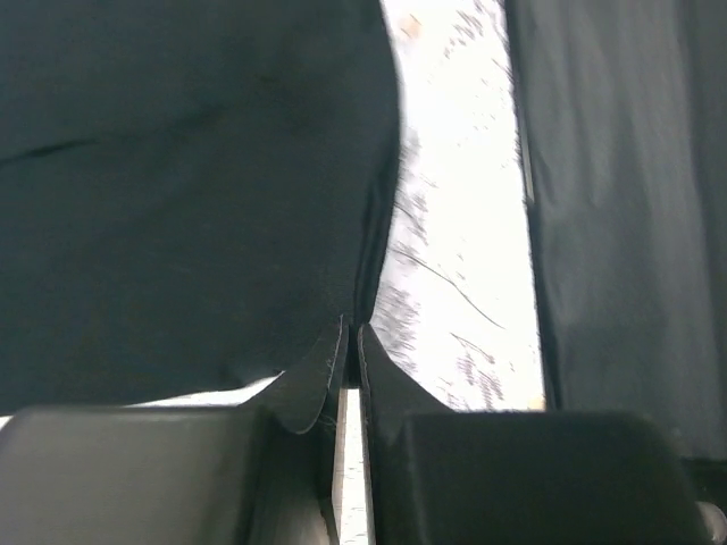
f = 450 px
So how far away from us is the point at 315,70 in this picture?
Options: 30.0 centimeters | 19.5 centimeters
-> 19.5 centimeters
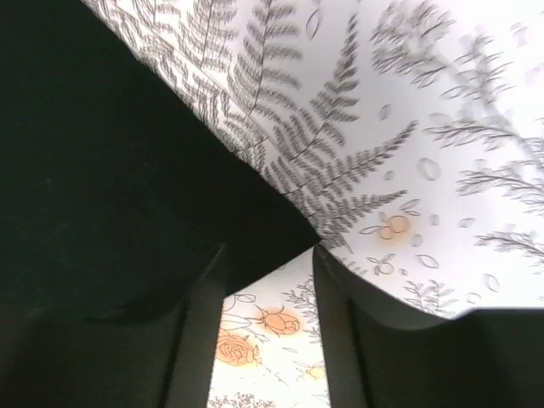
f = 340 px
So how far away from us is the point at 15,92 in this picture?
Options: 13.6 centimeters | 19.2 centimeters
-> 13.6 centimeters
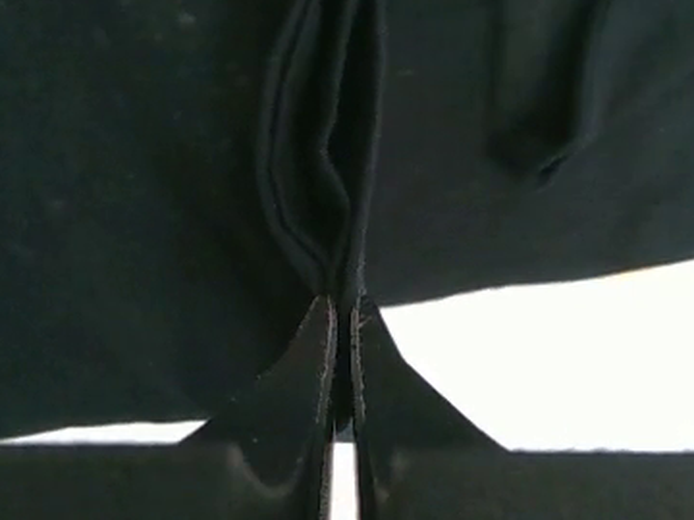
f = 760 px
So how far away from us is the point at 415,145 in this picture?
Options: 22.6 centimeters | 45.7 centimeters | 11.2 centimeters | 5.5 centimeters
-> 22.6 centimeters
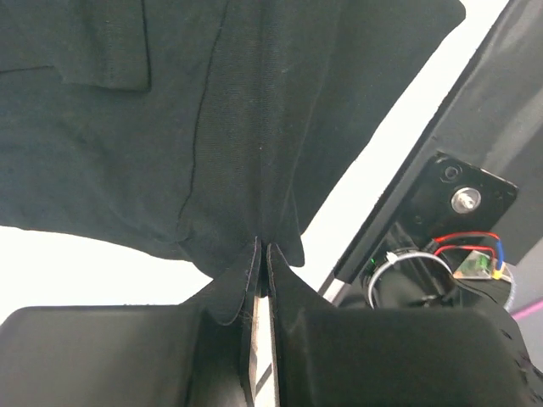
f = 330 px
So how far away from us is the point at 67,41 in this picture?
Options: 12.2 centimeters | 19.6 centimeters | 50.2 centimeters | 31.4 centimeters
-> 19.6 centimeters
